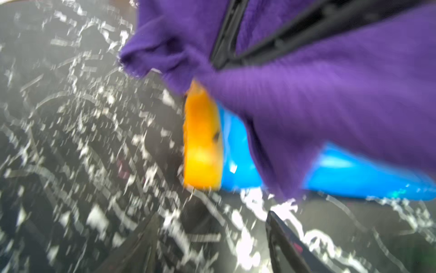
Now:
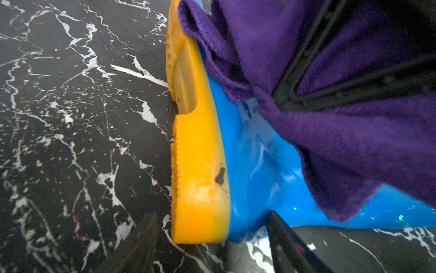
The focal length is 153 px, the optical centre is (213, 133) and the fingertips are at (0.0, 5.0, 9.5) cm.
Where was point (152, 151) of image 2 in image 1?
[170, 123]
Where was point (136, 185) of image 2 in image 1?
[159, 144]
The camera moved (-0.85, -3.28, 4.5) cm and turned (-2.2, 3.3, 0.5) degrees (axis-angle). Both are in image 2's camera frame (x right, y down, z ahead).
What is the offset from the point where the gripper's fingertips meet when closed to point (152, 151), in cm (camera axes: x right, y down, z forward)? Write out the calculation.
In image 1: (170, 123)
Lens distortion: small, but non-square pixels can throw off triangulation
Depth ≈ 14.0 cm
Right of the camera = (x − centre x) × depth / focal length = (152 − 213) × 14.0 / 153 = -5.6 cm
Down from the camera = (y − centre y) × depth / focal length = (151 − 133) × 14.0 / 153 = 1.6 cm
From the fingertips = (right, down, depth) − fingertips = (-5.6, 1.6, 14.0) − (0.0, 5.0, 9.5) = (-5.6, -3.4, 4.5) cm
Would the fingertips close on that exact spot? no
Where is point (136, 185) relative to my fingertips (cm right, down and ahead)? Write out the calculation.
In image 1: (159, 144)
Lens distortion: small
With the camera's turn undone = (159, 144) rotated by (2.2, -3.3, -0.5) degrees = (149, 139)
Shift in y = 139 − 185 = -46 px
Pixels from centre = 139 − 133 = 6 px
Depth = (focal length × move down − pixels from centre × move ahead) / shift = (153 × (-3.28) − 6 × 4.5) / (-46) = (-501.84 − 27) / (-46) = -528.84 / (-46) = 11.5 cm
Right of the camera ≈ -5.8 cm
Down from the camera ≈ 3.6 cm
From the fingertips = (right, down, depth) − fingertips = (-5.8, 3.6, 11.5) − (0.0, 5.0, 9.5) = (-5.8, -1.4, 2.0) cm
Would the fingertips close on that exact spot? no
